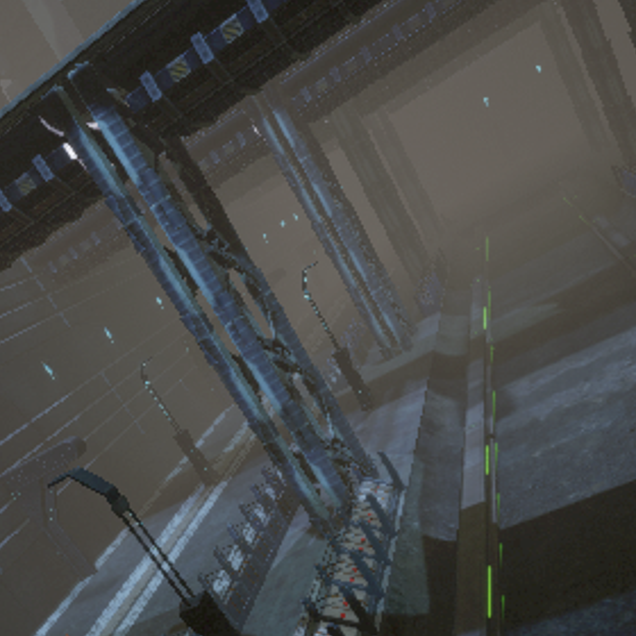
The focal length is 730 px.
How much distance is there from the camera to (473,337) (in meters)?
30.3

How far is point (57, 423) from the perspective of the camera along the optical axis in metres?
30.4

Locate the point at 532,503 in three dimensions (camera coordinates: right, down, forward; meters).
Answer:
(5.15, 4.46, 16.76)

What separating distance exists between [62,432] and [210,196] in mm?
15595

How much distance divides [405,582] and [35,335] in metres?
22.7

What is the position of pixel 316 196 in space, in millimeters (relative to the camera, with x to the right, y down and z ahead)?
(-22, -5019, 34102)

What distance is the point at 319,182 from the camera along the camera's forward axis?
31342 mm

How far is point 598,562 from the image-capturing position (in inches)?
526

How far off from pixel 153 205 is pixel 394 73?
30295 millimetres

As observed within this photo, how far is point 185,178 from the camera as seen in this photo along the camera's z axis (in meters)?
19.4

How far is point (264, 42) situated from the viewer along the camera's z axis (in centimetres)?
1599

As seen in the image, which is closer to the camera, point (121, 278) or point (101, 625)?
point (101, 625)

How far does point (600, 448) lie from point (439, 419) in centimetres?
712

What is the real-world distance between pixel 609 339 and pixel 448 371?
261 inches

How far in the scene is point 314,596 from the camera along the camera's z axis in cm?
1393

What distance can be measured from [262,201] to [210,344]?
52.9m

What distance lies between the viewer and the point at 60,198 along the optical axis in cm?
1798

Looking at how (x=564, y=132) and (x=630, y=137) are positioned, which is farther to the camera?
(x=564, y=132)

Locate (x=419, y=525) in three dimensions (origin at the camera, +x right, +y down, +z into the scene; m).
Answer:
(2.51, 5.18, 17.29)

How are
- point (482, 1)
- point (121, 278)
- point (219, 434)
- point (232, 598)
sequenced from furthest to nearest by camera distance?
point (121, 278) > point (219, 434) > point (482, 1) > point (232, 598)

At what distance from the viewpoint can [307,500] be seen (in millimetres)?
18119

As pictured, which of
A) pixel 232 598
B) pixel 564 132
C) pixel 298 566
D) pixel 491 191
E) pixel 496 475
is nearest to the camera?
pixel 232 598

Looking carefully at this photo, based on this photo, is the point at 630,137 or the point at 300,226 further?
the point at 300,226
